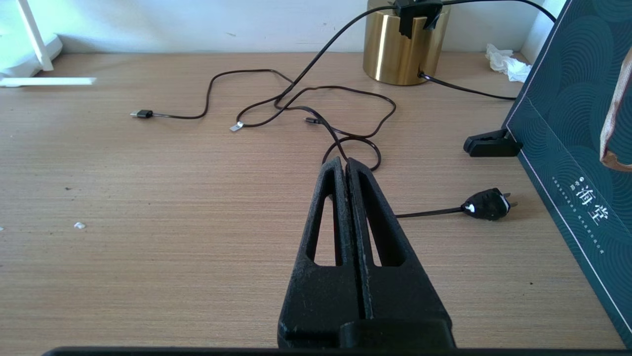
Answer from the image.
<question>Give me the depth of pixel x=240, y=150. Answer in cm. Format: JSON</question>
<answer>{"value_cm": 40.6}</answer>
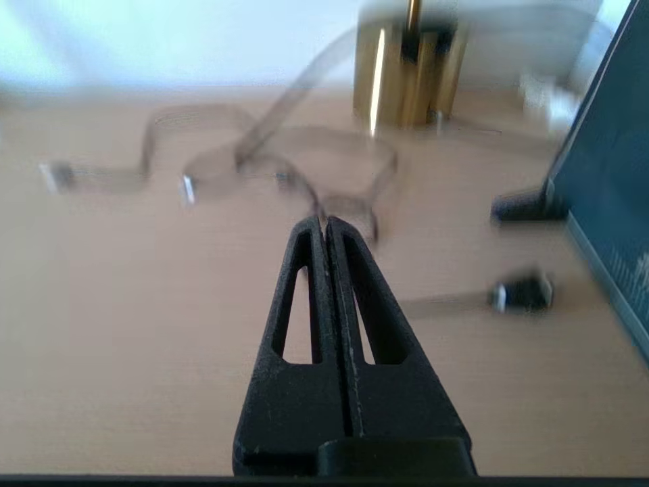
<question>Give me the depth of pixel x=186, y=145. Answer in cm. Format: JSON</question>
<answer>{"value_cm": 49.4}</answer>
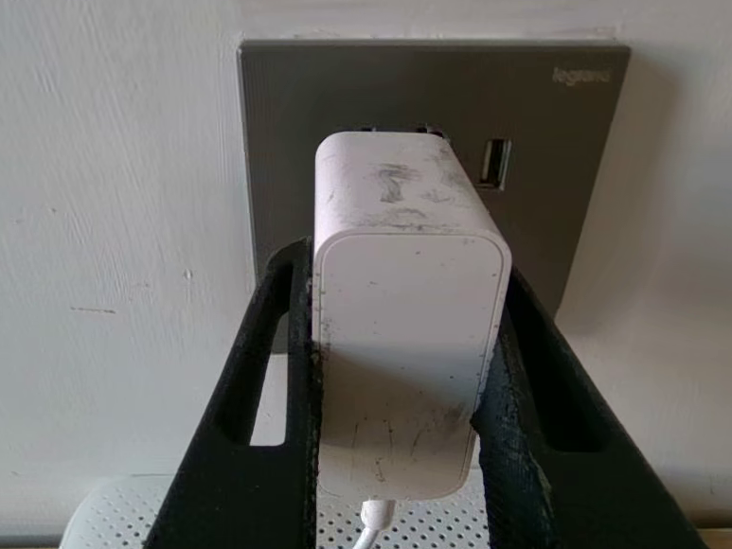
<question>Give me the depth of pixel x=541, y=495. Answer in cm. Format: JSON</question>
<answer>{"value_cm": 7.3}</answer>
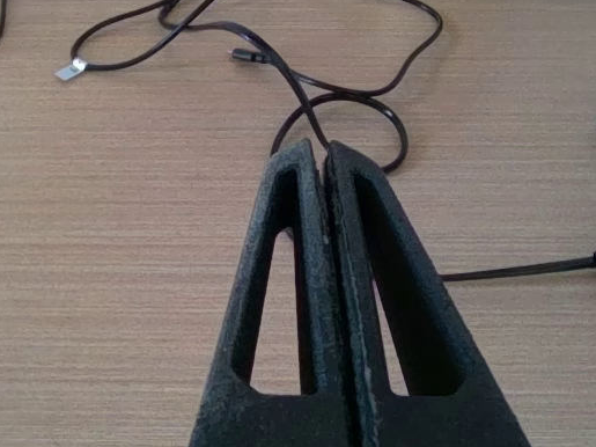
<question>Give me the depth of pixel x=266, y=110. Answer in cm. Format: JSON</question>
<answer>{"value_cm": 41.2}</answer>
